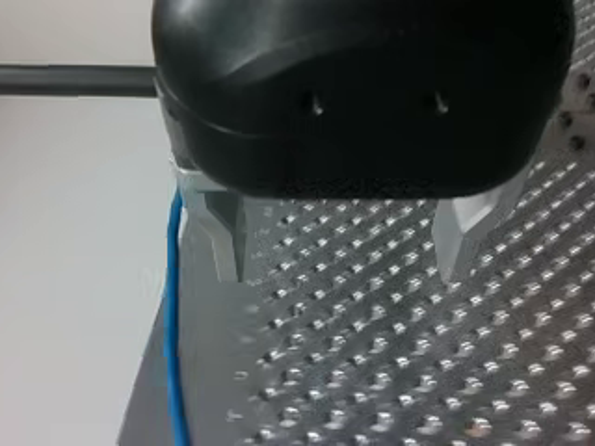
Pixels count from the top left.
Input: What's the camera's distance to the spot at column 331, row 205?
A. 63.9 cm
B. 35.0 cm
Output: B. 35.0 cm
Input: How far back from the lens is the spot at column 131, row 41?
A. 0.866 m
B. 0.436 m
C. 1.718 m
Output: C. 1.718 m
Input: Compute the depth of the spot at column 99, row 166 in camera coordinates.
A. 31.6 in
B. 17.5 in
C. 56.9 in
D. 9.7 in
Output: B. 17.5 in
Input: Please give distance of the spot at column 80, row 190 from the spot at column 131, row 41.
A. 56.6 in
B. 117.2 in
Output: A. 56.6 in
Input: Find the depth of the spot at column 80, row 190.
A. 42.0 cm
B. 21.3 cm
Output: A. 42.0 cm
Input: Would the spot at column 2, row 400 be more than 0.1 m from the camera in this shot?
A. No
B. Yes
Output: B. Yes
